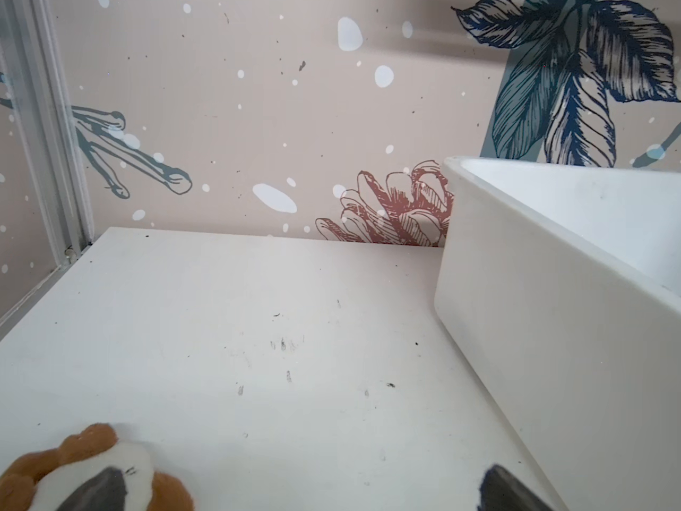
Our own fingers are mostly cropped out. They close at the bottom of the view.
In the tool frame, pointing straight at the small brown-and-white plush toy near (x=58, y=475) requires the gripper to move down.
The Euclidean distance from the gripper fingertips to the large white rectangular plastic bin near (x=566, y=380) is 185 mm.
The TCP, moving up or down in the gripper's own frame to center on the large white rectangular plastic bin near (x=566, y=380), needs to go 51 mm down.
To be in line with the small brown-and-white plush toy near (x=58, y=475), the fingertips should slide 119 mm left.
